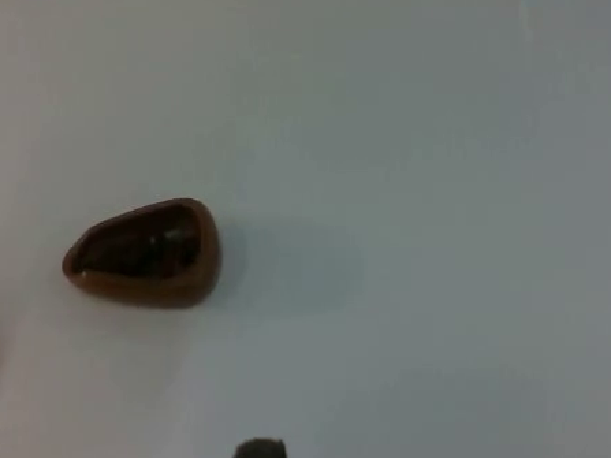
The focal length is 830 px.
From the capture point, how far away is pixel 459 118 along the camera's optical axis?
589mm

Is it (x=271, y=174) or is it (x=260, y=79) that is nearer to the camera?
(x=271, y=174)

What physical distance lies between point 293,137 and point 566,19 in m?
0.239

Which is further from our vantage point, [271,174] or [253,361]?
[271,174]

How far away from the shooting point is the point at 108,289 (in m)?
0.495

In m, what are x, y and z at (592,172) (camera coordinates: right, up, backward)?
(0.185, 0.036, -0.540)

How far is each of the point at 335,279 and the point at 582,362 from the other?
0.149 metres

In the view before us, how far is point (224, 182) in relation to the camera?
0.570 meters

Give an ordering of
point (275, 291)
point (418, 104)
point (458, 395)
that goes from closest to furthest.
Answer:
point (458, 395) → point (275, 291) → point (418, 104)

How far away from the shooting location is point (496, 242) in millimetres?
508

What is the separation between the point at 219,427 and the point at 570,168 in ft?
0.924

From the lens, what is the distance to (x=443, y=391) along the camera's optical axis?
1.447 feet

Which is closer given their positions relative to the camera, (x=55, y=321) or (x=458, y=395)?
(x=458, y=395)

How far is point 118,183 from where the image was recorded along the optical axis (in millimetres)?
580

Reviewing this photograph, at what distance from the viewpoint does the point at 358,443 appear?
1.396 ft

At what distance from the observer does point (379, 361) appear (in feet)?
1.504

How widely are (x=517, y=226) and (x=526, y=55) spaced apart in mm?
174

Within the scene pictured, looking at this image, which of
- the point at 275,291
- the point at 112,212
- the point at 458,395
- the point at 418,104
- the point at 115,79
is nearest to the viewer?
the point at 458,395

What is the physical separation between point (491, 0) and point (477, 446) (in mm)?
400

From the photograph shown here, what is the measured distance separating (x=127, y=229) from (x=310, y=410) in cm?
17.0

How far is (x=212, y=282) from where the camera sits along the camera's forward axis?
499mm

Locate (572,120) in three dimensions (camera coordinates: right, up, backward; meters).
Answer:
(0.183, 0.074, -0.575)

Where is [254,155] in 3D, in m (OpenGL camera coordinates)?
(-0.035, 0.052, -0.586)
